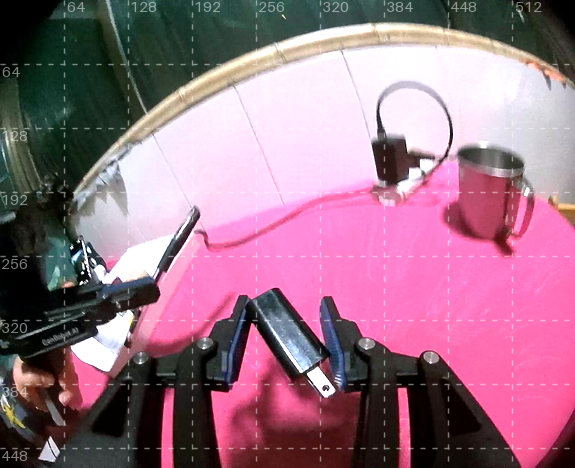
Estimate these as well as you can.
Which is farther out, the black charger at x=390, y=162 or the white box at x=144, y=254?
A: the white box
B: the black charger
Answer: A
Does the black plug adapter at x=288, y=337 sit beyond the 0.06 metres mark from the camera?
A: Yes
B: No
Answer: A
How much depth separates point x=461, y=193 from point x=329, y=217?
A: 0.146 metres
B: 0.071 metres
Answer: A
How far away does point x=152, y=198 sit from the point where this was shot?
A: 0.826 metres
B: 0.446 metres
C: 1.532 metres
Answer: B
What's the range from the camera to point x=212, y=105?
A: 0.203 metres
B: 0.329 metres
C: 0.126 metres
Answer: B
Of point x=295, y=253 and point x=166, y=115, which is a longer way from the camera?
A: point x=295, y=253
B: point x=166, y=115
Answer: B
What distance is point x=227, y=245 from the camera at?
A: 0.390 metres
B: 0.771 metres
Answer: A
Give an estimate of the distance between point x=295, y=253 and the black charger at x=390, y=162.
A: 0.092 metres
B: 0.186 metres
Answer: B
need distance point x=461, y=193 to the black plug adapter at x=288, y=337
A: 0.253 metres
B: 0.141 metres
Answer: A
